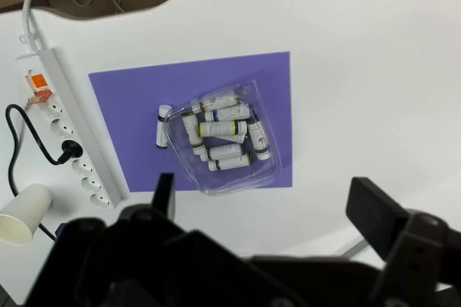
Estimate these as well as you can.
is the paper cup thinner than 1 in across
Return a boolean.

false

Quick one: depth of the purple mat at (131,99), in inches? Roughly is fine.

22 in

What's the straight distance from the black plug at (70,149) over to the purple mat, in inches? Roughly is fine.

6 in

